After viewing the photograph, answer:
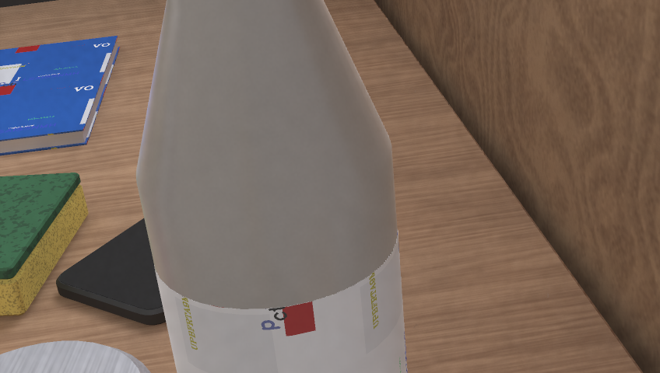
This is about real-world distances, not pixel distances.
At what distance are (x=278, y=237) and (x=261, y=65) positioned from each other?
0.036 m

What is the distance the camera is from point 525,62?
45.0 centimetres

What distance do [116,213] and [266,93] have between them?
33.1 cm

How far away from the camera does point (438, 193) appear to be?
0.478 meters

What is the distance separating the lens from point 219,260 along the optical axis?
0.190 meters

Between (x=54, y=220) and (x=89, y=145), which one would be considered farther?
(x=89, y=145)

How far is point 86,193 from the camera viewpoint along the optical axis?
1.701ft

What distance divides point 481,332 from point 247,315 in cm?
19.3

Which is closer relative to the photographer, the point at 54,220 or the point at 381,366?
the point at 381,366

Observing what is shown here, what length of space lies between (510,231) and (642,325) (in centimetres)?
9.6

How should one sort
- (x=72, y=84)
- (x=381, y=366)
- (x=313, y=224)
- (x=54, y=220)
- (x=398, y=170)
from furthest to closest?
(x=72, y=84) > (x=398, y=170) > (x=54, y=220) > (x=381, y=366) > (x=313, y=224)

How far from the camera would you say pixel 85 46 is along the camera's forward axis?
744 mm

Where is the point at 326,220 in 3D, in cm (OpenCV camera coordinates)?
(-0.1, 0.7, 18.8)

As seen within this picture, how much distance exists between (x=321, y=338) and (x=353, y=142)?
0.045 meters

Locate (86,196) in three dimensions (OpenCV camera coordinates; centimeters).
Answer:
(-14.0, 0.6, 51.5)

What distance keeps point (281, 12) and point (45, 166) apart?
41.4 centimetres

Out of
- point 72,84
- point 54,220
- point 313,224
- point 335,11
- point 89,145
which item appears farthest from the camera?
point 335,11

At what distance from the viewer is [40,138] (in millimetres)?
581

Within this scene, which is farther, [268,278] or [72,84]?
[72,84]

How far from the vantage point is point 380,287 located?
0.207 m

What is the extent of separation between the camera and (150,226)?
202 mm

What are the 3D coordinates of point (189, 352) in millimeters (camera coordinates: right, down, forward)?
(-33, 39, 210)

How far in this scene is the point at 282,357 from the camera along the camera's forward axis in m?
0.200
